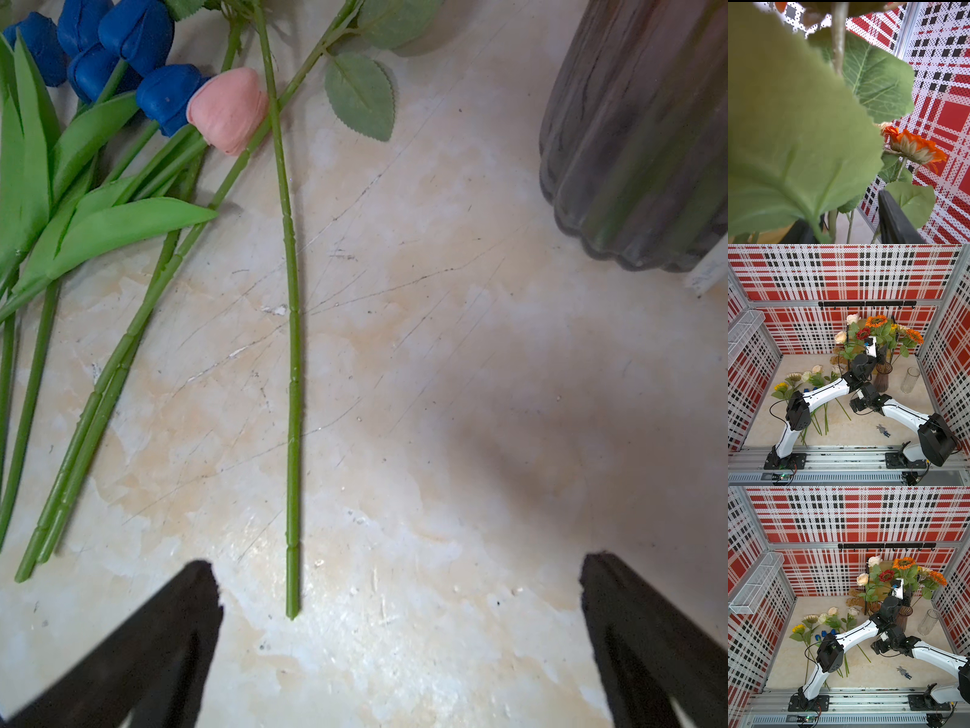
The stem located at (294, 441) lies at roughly 210 mm from the camera.
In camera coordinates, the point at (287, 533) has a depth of 203 mm.
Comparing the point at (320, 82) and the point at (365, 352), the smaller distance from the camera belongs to the point at (365, 352).
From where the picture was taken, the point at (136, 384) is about 248 mm away.
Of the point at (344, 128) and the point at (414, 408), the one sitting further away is the point at (344, 128).
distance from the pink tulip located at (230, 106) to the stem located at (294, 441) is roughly 172 mm
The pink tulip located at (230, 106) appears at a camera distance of 227 mm.
